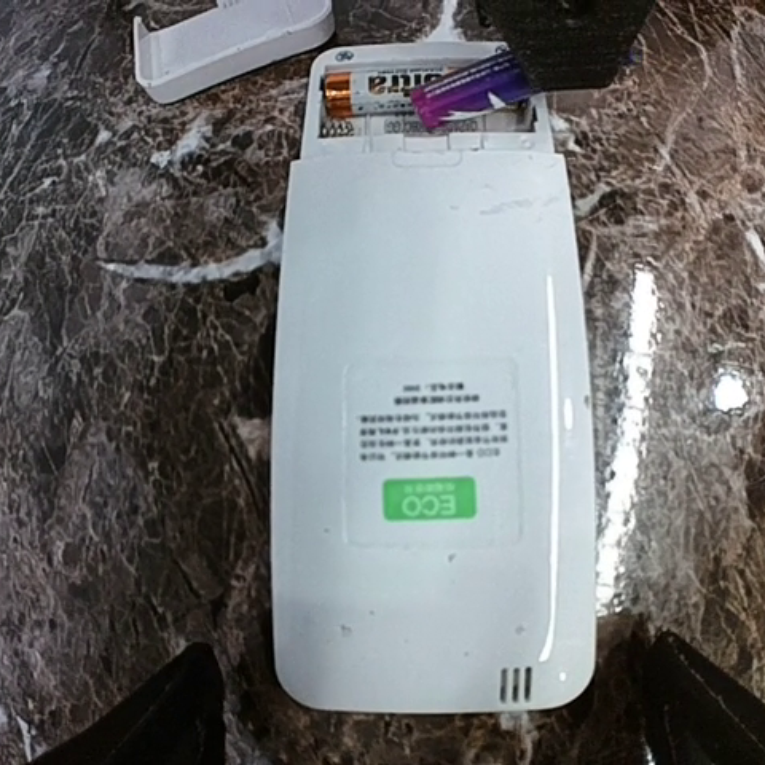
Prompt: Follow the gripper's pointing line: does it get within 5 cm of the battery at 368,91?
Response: nope

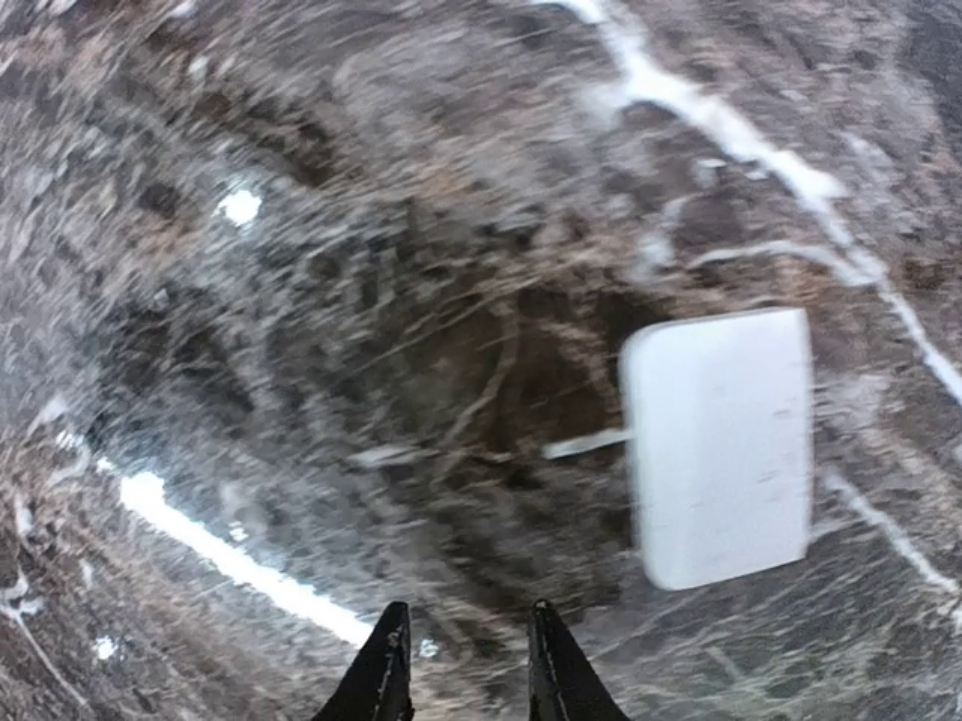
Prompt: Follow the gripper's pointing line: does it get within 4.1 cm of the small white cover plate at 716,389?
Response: nope

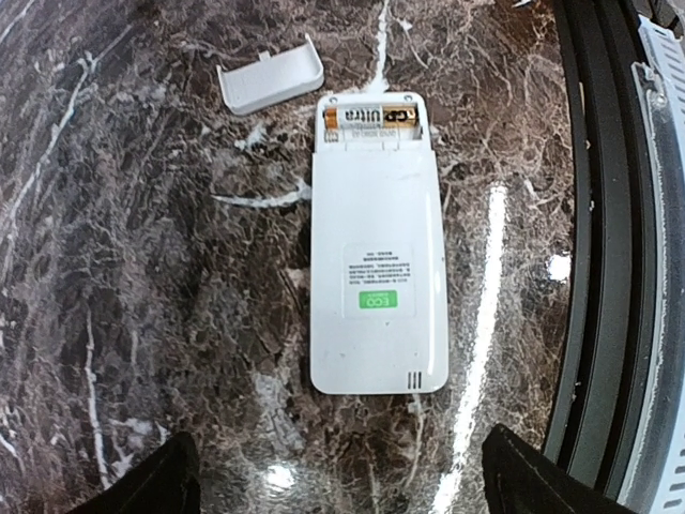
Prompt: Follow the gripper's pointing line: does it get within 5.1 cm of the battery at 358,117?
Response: nope

